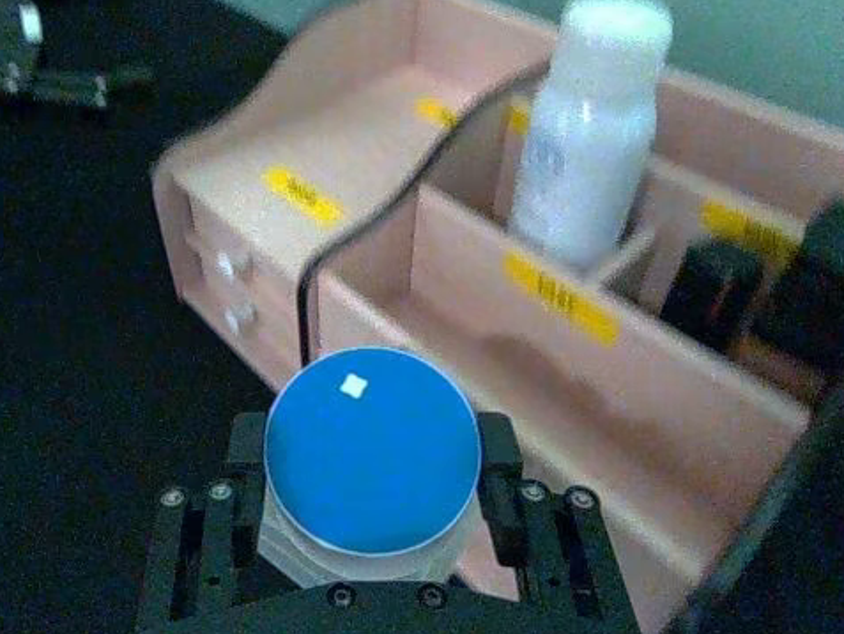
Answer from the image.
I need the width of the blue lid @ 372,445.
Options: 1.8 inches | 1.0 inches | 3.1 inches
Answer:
1.8 inches
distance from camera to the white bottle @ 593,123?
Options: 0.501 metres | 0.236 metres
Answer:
0.236 metres
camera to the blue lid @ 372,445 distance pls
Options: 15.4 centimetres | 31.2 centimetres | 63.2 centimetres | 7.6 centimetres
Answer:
15.4 centimetres
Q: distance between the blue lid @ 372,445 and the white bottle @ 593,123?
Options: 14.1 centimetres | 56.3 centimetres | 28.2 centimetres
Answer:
14.1 centimetres
